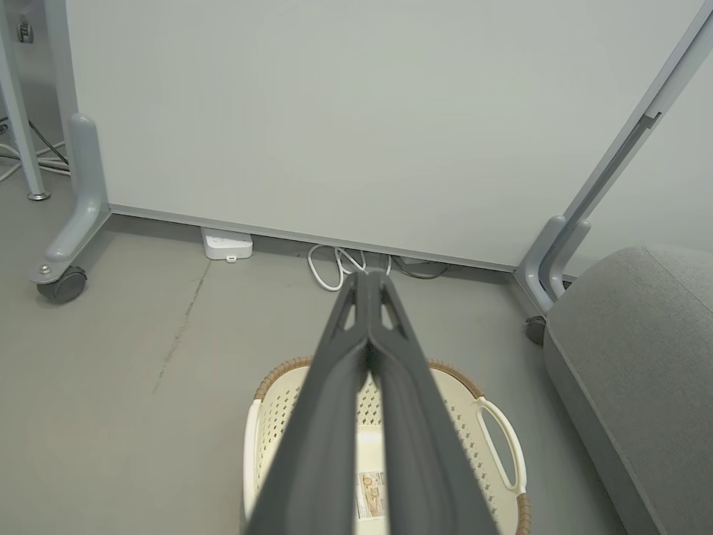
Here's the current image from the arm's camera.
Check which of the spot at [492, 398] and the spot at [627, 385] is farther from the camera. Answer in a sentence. Between the spot at [492, 398] and the spot at [627, 385], the more distant from the lens is the spot at [492, 398].
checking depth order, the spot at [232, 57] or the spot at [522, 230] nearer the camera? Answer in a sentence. Of the two, the spot at [232, 57] and the spot at [522, 230], the one nearest the camera is the spot at [232, 57].
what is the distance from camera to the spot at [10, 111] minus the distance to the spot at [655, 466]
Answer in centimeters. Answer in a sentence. Along the optical axis, the spot at [10, 111] lies beyond the spot at [655, 466] by 23.6 centimetres.
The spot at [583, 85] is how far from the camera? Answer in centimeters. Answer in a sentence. The z-distance from the camera to the spot at [583, 85] is 60.8 centimetres.
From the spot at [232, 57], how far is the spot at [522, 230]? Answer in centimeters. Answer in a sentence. The distance from the spot at [232, 57] to the spot at [522, 230] is 67.5 centimetres.
